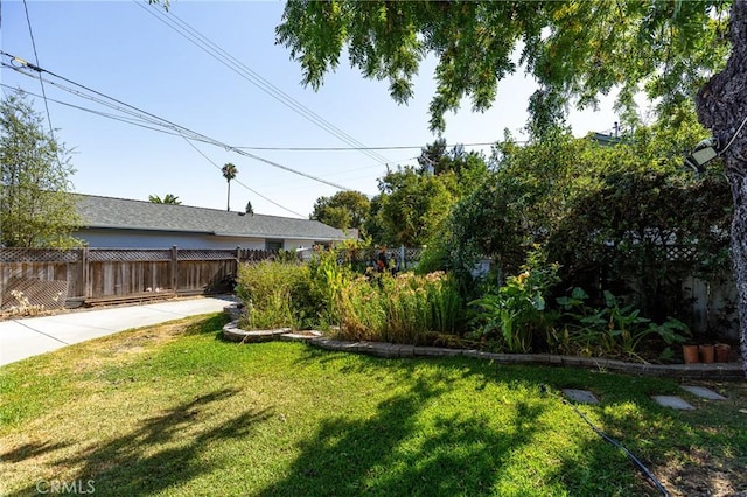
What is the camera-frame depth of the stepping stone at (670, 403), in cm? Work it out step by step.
Opposite edges: (655, 401), (693, 405)
True span across the view ≈ 32.8 cm
Span in the image = √((693 - 655)² + (405 - 401)²) = 38 px
Focal length ≈ 340 px
Distance = focal length × true span / span in the image = 340 × 32.8 / 38 = 293.5 cm
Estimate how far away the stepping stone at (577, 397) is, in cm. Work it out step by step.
Opposite edges: (563, 394), (596, 398)
True span across the view ≈ 29.9 cm
Span in the image = √((596 - 563)² + (398 - 394)²) = 33 px
Distance = focal length × true span / span in the image = 340 × 29.9 / 33 = 308.1 cm
